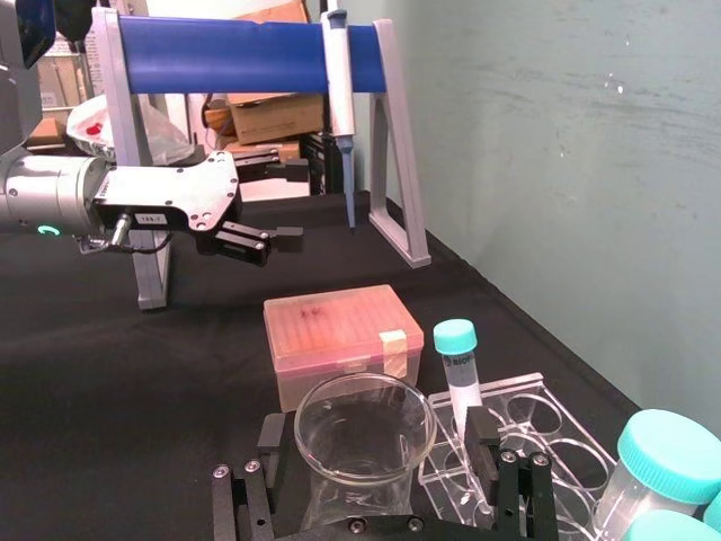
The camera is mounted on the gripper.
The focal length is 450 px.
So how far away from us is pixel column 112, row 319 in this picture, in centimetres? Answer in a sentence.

The distance from the camera to pixel column 112, row 319 is 44.2 centimetres.

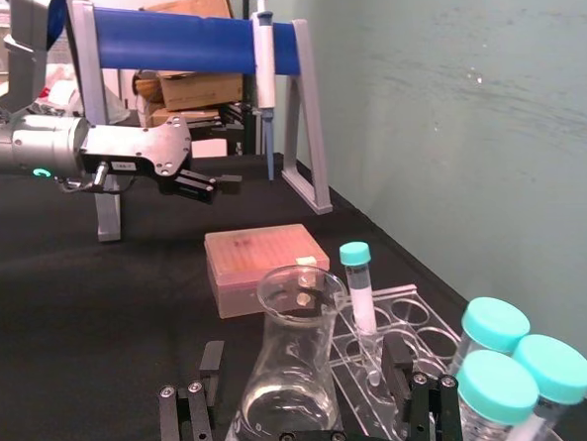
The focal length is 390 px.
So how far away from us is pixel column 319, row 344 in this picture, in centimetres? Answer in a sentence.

The distance from the camera to pixel column 319, row 344 is 19.0 centimetres.

